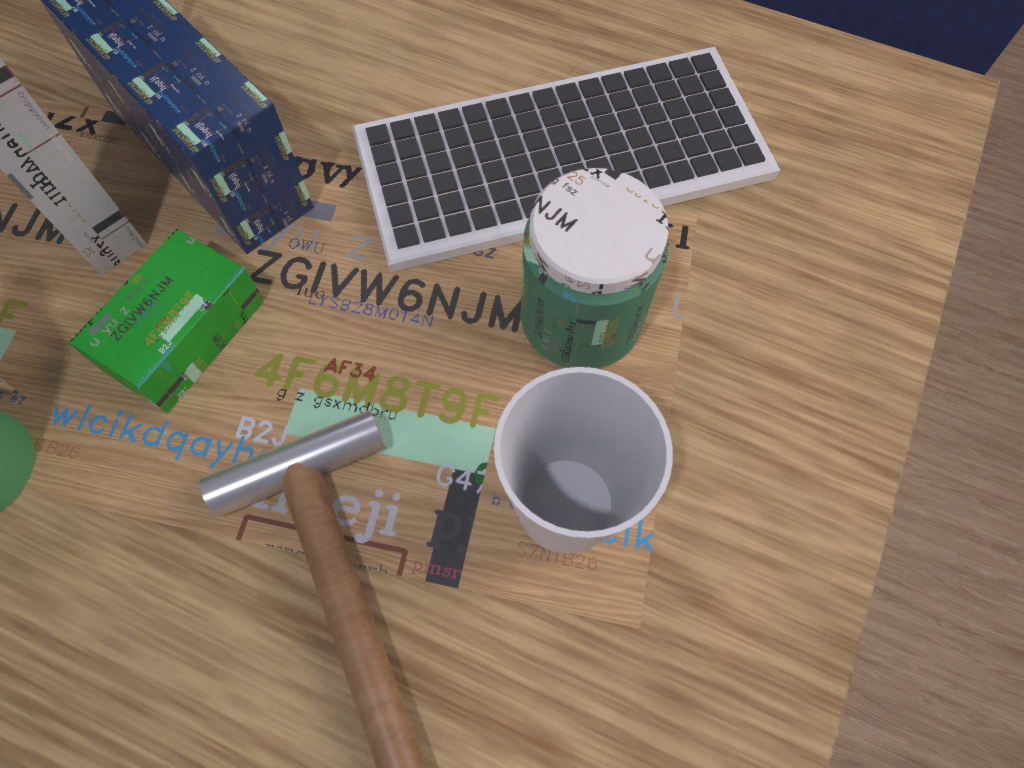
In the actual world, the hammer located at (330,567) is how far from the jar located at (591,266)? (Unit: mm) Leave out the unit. 227
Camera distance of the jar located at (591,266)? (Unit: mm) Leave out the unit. 410
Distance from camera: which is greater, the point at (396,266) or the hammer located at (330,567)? point at (396,266)
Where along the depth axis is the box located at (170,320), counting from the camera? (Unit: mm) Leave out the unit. 474
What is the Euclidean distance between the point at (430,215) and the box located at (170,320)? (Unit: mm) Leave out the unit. 189
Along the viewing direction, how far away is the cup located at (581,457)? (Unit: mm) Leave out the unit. 474
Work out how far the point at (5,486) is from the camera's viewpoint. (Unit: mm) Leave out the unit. 461
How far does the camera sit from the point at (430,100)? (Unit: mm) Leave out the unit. 605
